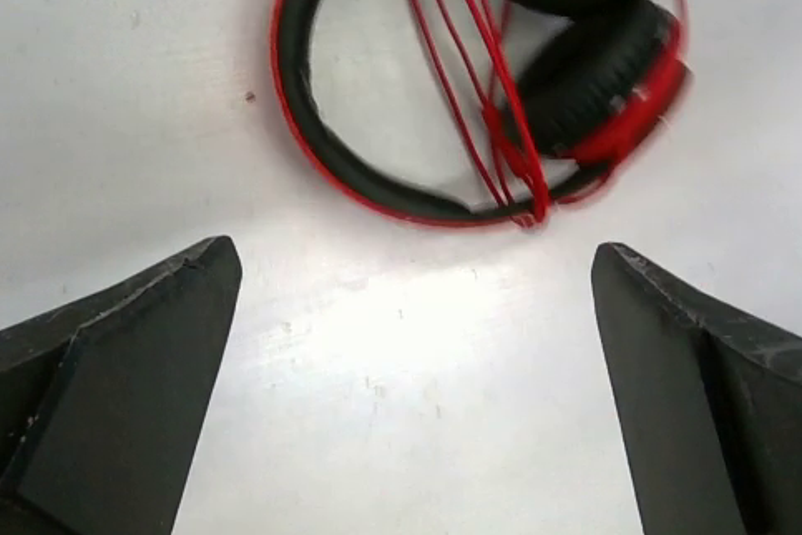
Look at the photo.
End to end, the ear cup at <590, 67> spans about 7.3 cm.
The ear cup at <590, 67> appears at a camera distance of 27.0 cm.
